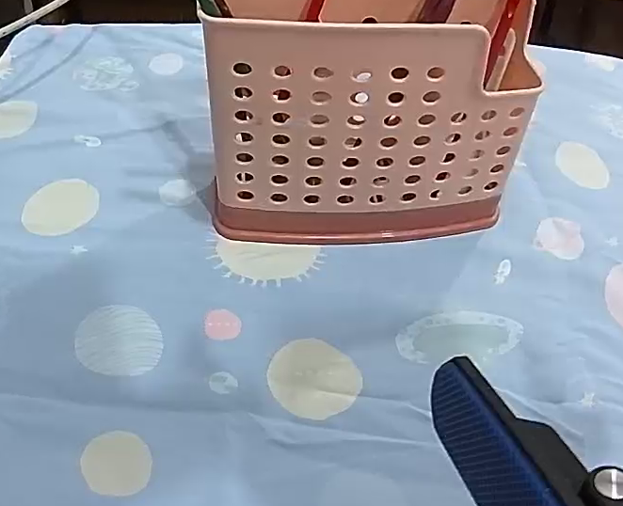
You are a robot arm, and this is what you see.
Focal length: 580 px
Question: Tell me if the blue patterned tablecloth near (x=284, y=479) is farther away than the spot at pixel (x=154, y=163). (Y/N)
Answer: N

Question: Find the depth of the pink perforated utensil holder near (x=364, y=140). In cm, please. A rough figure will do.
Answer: 30 centimetres, roughly.

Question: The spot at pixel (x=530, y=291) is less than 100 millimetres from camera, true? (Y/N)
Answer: N

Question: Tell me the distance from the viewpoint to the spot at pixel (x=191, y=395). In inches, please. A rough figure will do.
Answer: The camera is 11 inches from the spot at pixel (x=191, y=395).

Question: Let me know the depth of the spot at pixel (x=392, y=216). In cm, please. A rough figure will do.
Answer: The camera is 34 centimetres from the spot at pixel (x=392, y=216).

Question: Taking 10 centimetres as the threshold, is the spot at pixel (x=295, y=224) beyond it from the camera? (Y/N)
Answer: Y

